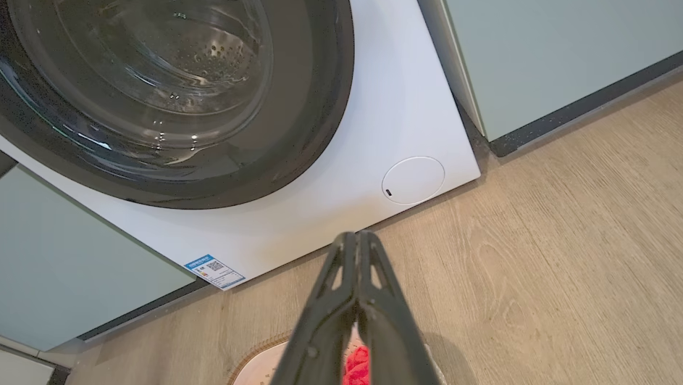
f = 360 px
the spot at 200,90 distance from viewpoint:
50.9 centimeters.
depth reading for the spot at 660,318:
41.3 centimeters.
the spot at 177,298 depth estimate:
95.3 centimeters.
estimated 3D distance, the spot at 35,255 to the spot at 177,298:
34.2 centimeters.
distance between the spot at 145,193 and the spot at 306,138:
27.7 centimeters.
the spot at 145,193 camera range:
56.9 centimeters.
